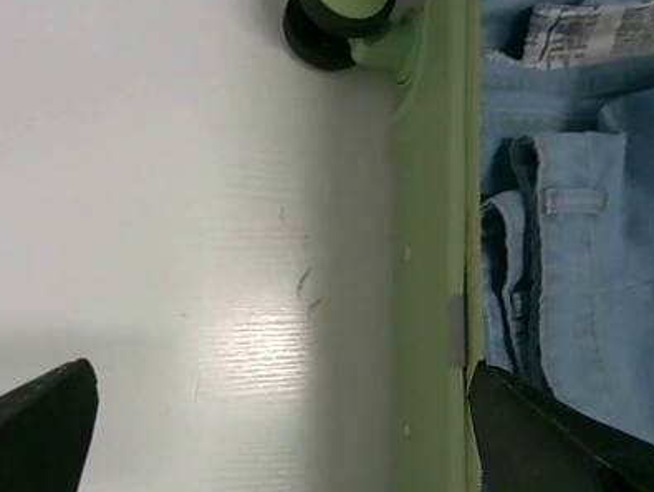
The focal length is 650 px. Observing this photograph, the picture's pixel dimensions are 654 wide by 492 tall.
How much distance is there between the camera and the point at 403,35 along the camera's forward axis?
1.236 feet

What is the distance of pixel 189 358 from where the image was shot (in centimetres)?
35.7

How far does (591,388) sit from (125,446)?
24.4 cm

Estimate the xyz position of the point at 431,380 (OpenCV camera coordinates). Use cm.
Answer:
(5.0, 6.5, 30.9)

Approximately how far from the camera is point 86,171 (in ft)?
1.157

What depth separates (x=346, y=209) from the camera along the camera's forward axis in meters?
0.398

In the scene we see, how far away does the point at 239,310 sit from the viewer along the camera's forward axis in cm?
36.9

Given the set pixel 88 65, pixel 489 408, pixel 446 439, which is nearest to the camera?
pixel 489 408

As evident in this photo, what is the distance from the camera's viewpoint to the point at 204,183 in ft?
1.221

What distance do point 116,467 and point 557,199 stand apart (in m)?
0.265

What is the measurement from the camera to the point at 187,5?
0.383 metres

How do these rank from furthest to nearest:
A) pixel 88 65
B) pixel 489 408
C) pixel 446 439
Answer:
pixel 88 65 > pixel 446 439 > pixel 489 408

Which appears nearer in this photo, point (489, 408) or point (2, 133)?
point (489, 408)

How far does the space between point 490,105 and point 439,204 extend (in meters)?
0.059

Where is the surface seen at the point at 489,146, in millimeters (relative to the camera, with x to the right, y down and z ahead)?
(79, -48, 324)

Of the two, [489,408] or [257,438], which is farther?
[257,438]

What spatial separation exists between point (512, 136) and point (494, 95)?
0.073 feet

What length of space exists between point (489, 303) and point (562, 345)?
4.0 cm

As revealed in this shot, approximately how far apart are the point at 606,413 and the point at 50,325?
11.39 inches

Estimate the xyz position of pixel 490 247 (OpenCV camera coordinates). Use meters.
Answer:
(0.081, 0.001, 0.325)

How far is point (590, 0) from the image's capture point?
0.383 metres

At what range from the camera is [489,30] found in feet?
1.321
